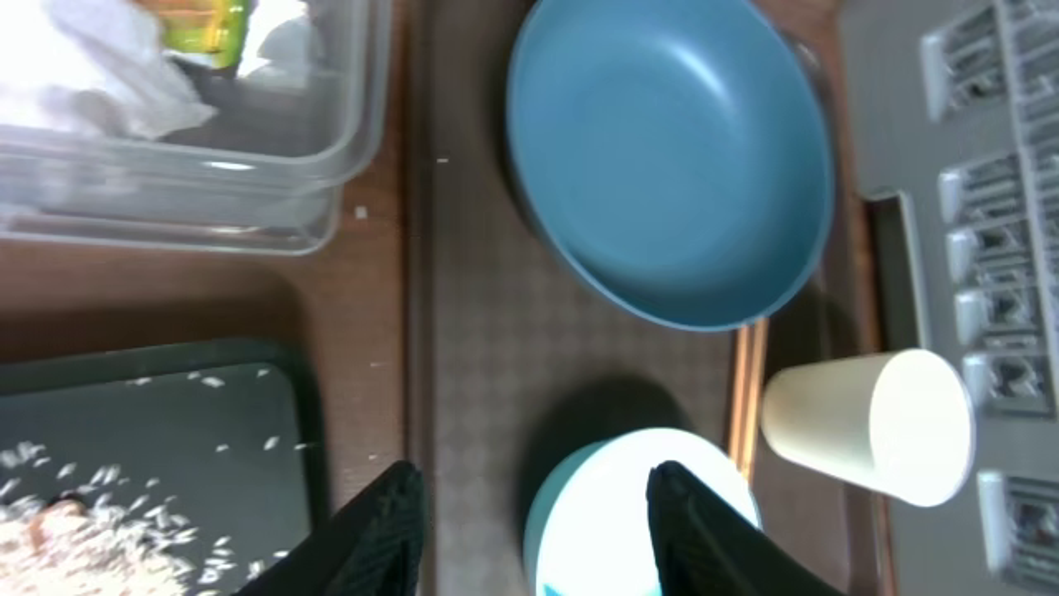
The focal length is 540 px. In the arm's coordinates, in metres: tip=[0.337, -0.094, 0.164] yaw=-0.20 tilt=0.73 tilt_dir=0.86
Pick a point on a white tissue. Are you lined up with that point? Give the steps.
White tissue: pixel (93, 83)
Going straight down, the gripper lands at: (383, 425)
Gap right in the picture ≈ -0.111 m
Gap up in the picture ≈ 0.120 m
Picture right, in the arm's axes = (cos(yaw), sin(yaw)) = (cos(-0.20), sin(-0.20)) = (0.980, -0.199)
Picture up, in the arm's axes = (-sin(yaw), cos(yaw)) = (0.199, 0.980)
Move = gap right × picture right + gap up × picture up = -0.111 × (0.980, -0.199) + 0.120 × (0.199, 0.980) = (-0.085, 0.140) m
Target = tip + move = (0.337, -0.094) + (-0.085, 0.140) = (0.252, 0.046) m
Length of the move = √((-0.085)² + 0.140²) = 0.164 m
Lined up (within 0.02 m)? 0.164 ≥ 0.02, so no
